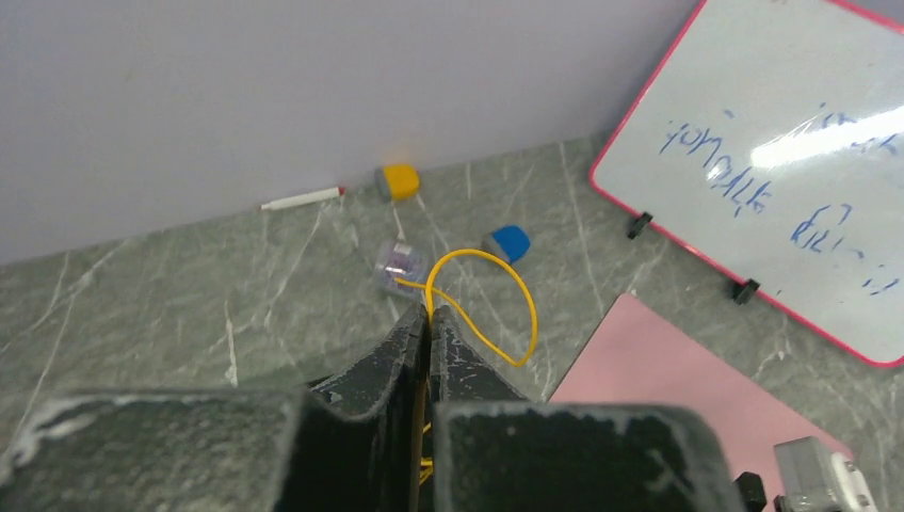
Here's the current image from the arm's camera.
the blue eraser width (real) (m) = 0.049
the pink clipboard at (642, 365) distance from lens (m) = 0.544
